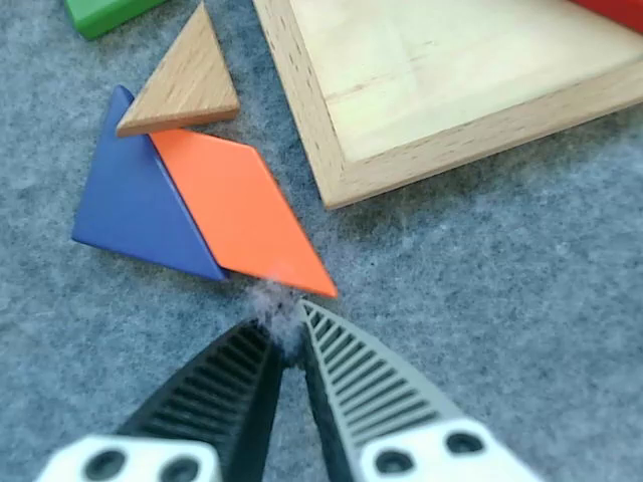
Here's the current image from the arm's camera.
Q1. Give me the direct distance from the tray at (442, 90) to the blue triangle at (132, 201).
A. 2 inches
B. 1 inch
C. 4 inches
D. 8 inches
A1. C

Q2. Let me know the depth of the spot at pixel (433, 39).
A. 3 inches
B. 5 inches
A2. B

Q3. Please estimate how far the spot at pixel (433, 39) lies from the orange parallelogram at (236, 211). Round it.
A3. 3 inches

Q4. Depth to the tray at (442, 90), please.
A. 5 inches
B. 8 inches
C. 3 inches
A4. A

Q5. What depth would a depth sensor at the camera report for the blue triangle at (132, 201)?
A. 11 inches
B. 5 inches
C. 24 inches
D. 51 inches
A5. B

Q6. Compute the depth of the spot at pixel (398, 326) in camera coordinates.
A. 11 inches
B. 5 inches
A6. B

